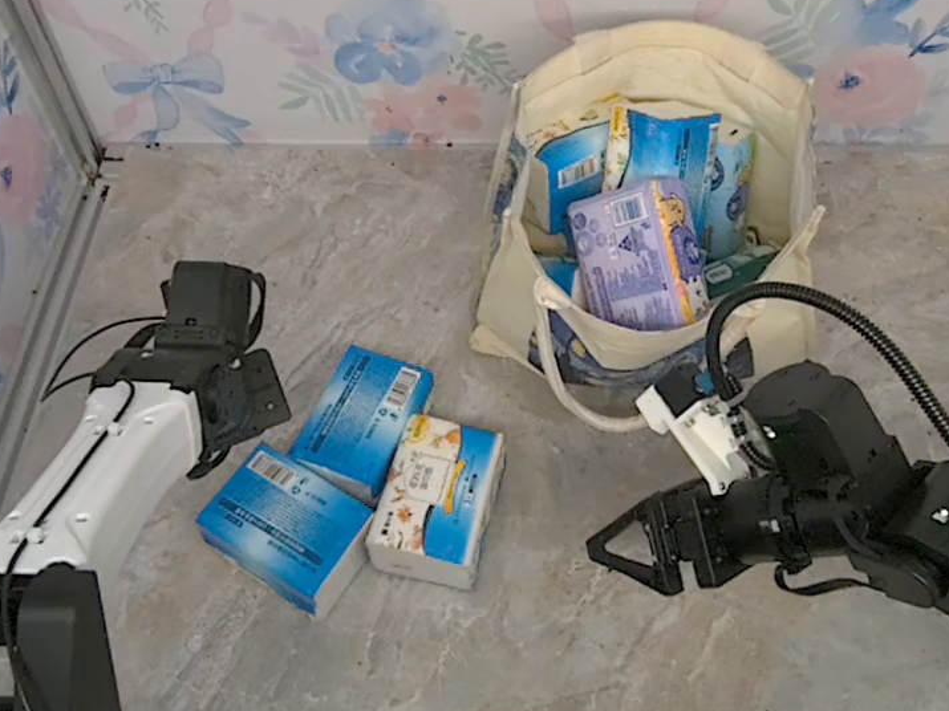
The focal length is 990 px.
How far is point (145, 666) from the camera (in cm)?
84.7
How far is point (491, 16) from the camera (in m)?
1.123
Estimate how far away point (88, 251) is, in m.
1.165
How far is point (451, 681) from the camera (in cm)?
84.3
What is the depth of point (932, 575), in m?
0.553
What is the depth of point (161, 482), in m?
0.581
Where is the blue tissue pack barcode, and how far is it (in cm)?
(658, 147), 89.6 cm
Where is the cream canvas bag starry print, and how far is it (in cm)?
(655, 210), 83.4 cm
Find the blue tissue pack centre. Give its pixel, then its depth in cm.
(353, 437), 91.0 cm
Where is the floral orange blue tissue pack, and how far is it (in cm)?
(439, 494), 87.5 cm
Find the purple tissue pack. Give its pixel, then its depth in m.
(639, 252), 0.844 m
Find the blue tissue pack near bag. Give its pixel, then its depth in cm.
(574, 165), 93.9 cm
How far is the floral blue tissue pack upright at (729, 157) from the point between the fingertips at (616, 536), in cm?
39.0
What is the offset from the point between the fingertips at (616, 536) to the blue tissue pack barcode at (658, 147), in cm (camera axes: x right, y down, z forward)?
5.4, -31.0, 14.4
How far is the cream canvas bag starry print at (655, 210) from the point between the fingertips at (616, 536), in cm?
26.8
